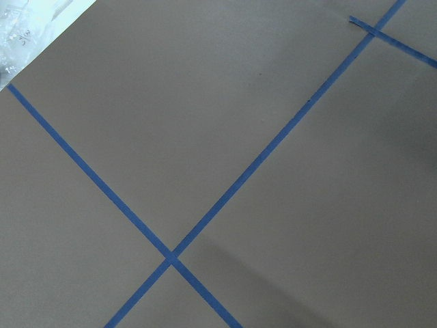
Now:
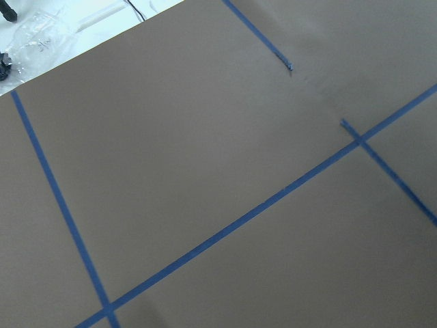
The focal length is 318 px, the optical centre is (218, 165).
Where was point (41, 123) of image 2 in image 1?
[62, 91]
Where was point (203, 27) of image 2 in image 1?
out of view
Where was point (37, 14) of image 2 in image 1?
[8, 11]
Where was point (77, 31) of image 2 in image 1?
[53, 18]
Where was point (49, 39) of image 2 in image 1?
[28, 31]
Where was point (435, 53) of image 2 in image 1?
out of view
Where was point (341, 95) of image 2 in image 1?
out of view
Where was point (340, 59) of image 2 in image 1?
out of view
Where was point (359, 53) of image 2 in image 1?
out of view
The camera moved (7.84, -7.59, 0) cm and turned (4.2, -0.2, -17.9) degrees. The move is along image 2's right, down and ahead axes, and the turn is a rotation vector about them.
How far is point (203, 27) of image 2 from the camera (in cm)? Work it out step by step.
In image 1: out of view, so can't triangulate
Depth: about 54.9 cm
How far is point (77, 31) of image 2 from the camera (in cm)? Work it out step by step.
In image 1: (53, 18)
Lens distortion: small
With the camera's turn undone = (53, 18) rotated by (-4.2, 0.2, 17.9) degrees = (108, 4)
Disparity in x = 108 - 77 = 31 px
Pixels from centre = 108 - 218 = -110 px
Depth = (focal length * move right - pixels from centre * move ahead) / disparity = (318 * 7.84 - (-110) * 0) / 31 = (2493.12 - 0) / 31 = 2493.12 / 31 = 80.4 cm
